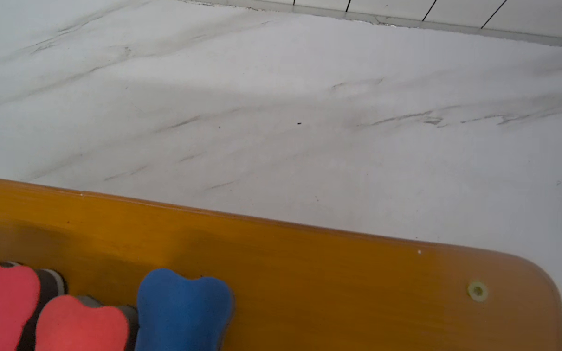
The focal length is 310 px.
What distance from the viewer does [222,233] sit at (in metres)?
0.140

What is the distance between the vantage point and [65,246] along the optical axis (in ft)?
0.430

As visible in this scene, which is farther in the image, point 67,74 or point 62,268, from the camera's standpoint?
point 67,74

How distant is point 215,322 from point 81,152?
10.54 inches

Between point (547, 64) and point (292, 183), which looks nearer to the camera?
point (292, 183)

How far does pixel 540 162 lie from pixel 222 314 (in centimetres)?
33.7

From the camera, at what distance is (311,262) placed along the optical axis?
14.0 cm

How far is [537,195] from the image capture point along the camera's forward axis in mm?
320

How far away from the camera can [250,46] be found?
1.137 feet

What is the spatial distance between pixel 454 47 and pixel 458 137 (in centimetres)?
9.1

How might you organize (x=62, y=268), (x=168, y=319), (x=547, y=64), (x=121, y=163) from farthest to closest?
(x=547, y=64)
(x=121, y=163)
(x=62, y=268)
(x=168, y=319)

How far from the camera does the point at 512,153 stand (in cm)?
33.1

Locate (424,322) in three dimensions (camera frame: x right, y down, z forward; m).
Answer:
(0.058, 0.057, 0.137)

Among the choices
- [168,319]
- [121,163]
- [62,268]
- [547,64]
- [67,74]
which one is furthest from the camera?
[547,64]

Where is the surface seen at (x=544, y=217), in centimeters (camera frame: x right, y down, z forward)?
(22.2, 3.7, 31.3)

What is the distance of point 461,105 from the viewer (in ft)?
1.125

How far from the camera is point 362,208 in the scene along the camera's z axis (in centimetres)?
30.1

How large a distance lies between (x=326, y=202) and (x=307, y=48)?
0.513 feet

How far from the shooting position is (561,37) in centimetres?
37.6

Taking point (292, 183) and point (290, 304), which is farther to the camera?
point (292, 183)

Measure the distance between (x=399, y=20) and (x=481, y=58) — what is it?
87 mm

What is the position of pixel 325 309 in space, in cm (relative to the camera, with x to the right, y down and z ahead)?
(1.8, 5.4, 13.4)
